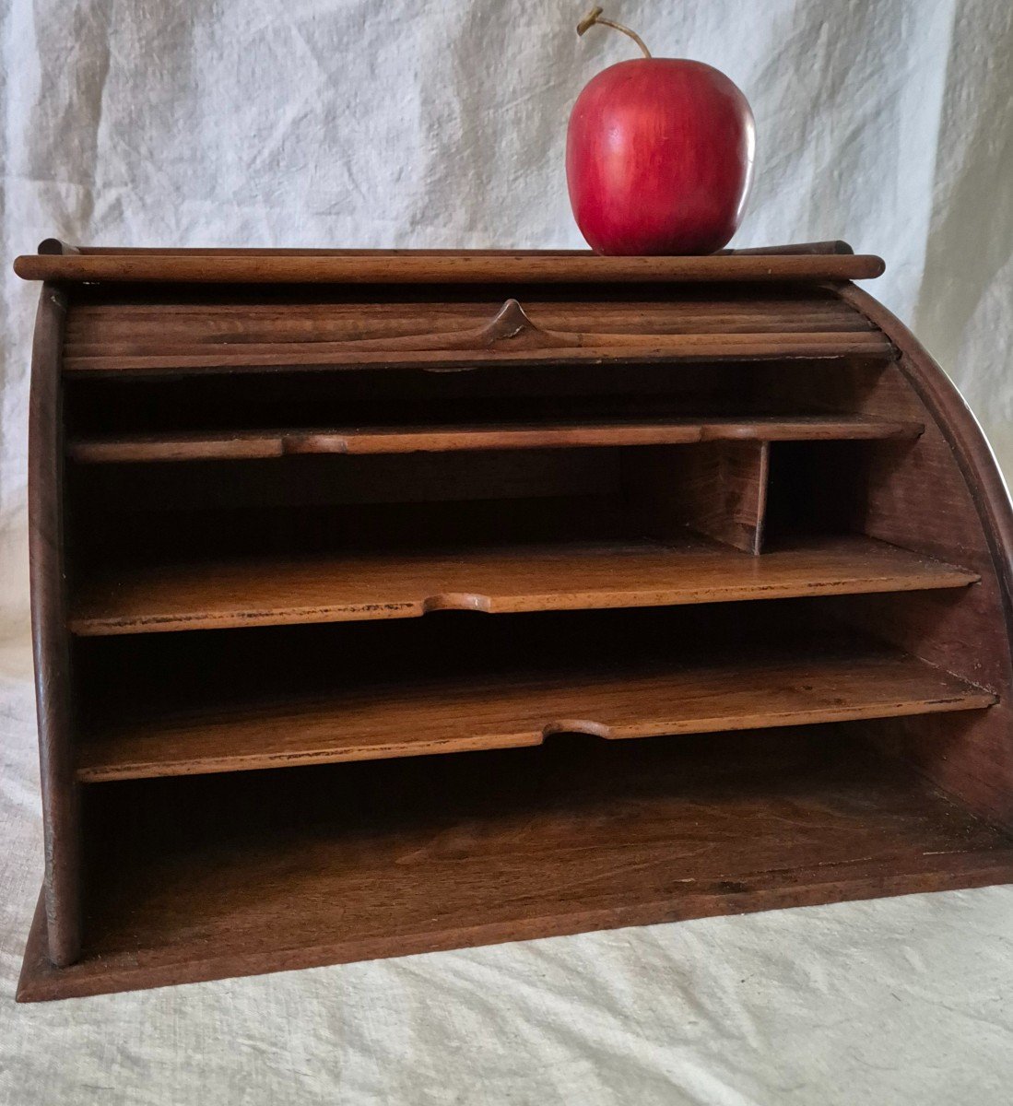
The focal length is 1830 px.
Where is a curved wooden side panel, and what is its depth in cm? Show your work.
Position in the image: (51, 632)
Endpoints: (45, 284), (62, 964)
Size in the image = sqrt((62 - 45)^2 + (964 - 284)^2) = 680 px
Physical size ≈ 23.5 cm
Distance = focal length * physical size / size in the image = 1830 * 23.5 / 680 = 63.2 cm
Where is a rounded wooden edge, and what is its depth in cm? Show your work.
Position in the image: (446, 264)
Endpoints: (15, 264), (884, 264)
Size in the image = 884 - 15 = 869 px
Physical size ≈ 32.5 cm
Distance = focal length * physical size / size in the image = 1830 * 32.5 / 869 = 68.4 cm
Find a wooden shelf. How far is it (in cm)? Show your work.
Position in the image: (502, 706)
Endpoints: (84, 739), (986, 692)
Size in the image = sqrt((986 - 84)^2 + (739 - 692)^2) = 903 px
Physical size ≈ 35.0 cm
Distance = focal length * physical size / size in the image = 1830 * 35.0 / 903 = 70.9 cm
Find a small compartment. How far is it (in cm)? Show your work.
Position in the image: (825, 486)
Endpoints: (767, 512), (911, 447)
Size in the image = sqrt((911 - 767)^2 + (512 - 447)^2) = 158 px
Physical size ≈ 6.9 cm
Distance = focal length * physical size / size in the image = 1830 * 6.9 / 158 = 79.9 cm
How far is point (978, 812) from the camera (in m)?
0.74
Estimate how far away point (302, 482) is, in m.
0.86
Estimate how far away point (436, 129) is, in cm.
94.8
